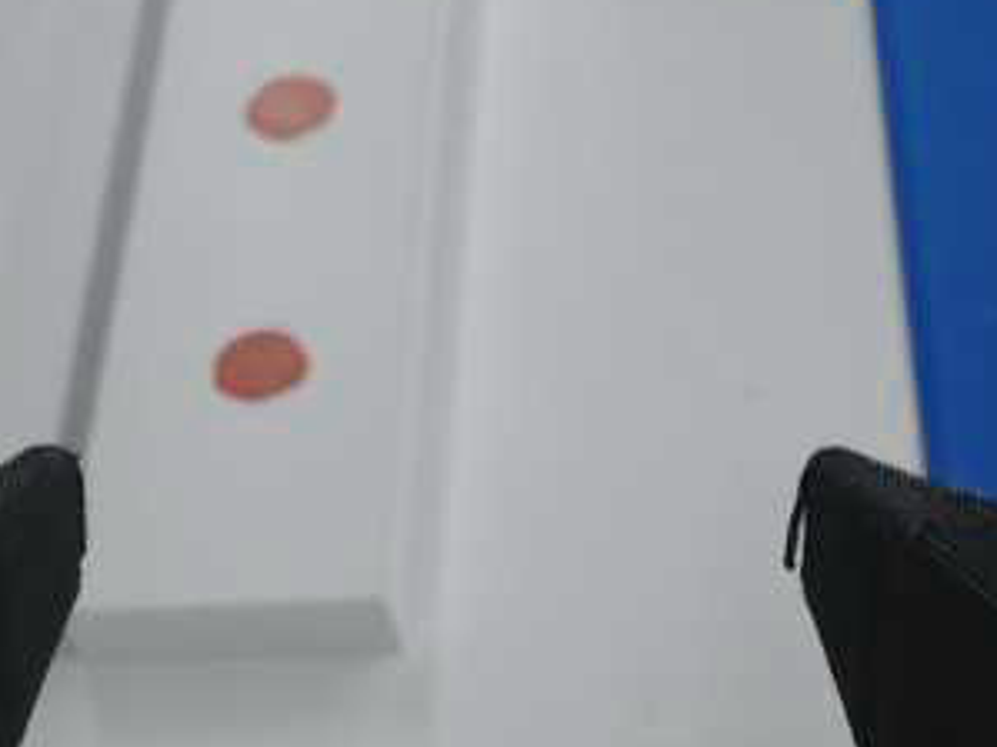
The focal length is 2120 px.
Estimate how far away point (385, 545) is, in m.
0.351
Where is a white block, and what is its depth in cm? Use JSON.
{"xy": [261, 525], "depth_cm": 35.7}
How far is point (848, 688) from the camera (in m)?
0.153
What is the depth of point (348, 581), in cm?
34.8
